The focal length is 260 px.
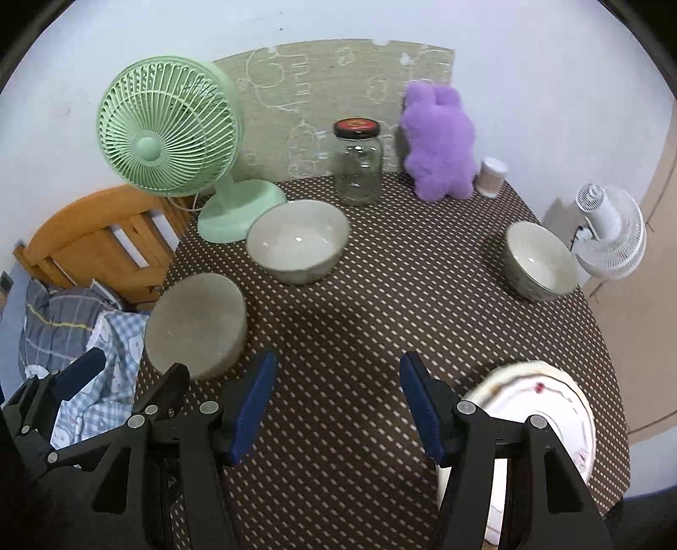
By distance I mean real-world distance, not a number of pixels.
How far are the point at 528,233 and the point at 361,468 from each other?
0.370 meters

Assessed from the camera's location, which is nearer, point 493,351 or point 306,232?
point 493,351

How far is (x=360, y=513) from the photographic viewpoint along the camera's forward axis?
0.591 ft

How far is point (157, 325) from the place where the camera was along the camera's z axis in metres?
0.240

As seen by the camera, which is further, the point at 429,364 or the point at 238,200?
the point at 238,200

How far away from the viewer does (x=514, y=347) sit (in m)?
0.265

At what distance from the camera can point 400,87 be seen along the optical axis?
1.168 feet

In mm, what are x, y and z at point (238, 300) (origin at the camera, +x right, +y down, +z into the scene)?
(-97, 11, 246)

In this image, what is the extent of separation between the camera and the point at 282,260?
1.075 ft

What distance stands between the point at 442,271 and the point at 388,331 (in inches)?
4.82

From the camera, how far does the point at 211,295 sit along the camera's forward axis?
264mm

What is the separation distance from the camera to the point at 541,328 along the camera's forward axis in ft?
0.896

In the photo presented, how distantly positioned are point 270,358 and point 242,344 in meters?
0.142

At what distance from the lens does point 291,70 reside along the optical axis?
0.321 m

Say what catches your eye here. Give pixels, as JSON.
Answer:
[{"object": "plate", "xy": [546, 414]}]

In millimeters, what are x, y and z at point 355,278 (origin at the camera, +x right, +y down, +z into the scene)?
(25, -14, 341)

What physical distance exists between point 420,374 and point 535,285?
0.252 meters

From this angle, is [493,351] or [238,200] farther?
[238,200]
